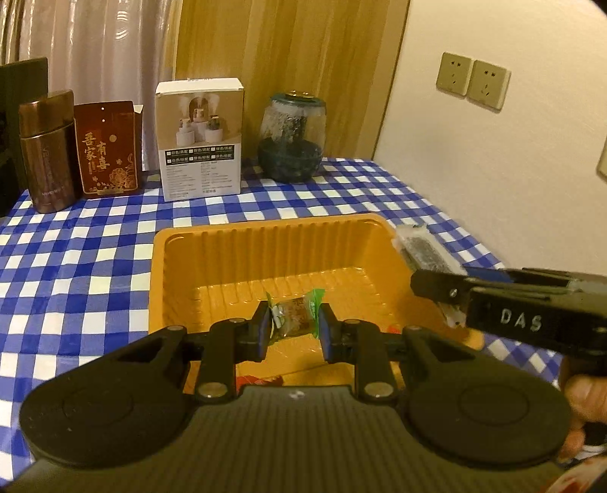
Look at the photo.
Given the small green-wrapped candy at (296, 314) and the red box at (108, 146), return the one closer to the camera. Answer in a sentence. Of the small green-wrapped candy at (296, 314) and the red box at (108, 146), nearest the camera position is the small green-wrapped candy.
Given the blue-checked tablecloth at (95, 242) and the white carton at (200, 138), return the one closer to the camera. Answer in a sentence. Of the blue-checked tablecloth at (95, 242) and the white carton at (200, 138), nearest the camera position is the blue-checked tablecloth.
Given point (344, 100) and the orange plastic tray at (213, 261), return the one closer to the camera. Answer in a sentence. Of point (344, 100) and the orange plastic tray at (213, 261), nearest the camera position is the orange plastic tray at (213, 261).
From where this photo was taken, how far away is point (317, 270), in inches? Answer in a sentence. Point (317, 270) lies at roughly 14in from the camera.
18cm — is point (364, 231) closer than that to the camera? No.
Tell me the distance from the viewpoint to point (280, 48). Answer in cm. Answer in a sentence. Relative to the camera, point (280, 48) sits at a depth of 47cm.
